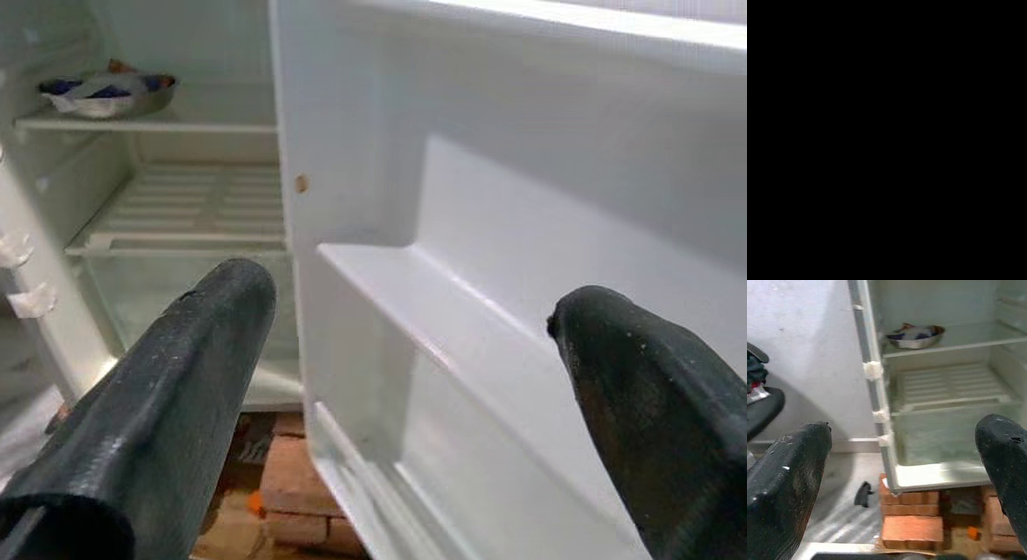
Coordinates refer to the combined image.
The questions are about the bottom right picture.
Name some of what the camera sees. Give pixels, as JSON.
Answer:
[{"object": "wire shelf", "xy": [948, 385]}]

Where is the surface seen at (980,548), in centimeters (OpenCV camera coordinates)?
(31.2, 42.7, 78.4)

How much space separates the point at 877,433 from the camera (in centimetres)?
63.7

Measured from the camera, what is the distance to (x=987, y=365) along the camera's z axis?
84.0cm

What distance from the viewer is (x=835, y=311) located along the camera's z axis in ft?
2.96

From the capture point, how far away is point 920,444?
0.78 meters

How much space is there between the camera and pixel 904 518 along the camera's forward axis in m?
0.86

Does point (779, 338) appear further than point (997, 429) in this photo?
Yes

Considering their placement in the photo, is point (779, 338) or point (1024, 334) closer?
point (1024, 334)

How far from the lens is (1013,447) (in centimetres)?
7.2

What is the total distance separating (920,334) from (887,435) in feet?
0.92

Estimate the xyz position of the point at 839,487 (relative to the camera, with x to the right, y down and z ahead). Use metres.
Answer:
(-0.223, 0.312, 1.103)

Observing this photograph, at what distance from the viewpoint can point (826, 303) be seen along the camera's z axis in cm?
89.1

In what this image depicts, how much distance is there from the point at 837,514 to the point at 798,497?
1.00 metres

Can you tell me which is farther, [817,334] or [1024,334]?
[817,334]

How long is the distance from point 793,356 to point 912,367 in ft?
1.71

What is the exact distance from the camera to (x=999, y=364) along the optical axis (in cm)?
78.6

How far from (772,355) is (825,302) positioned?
0.34 meters
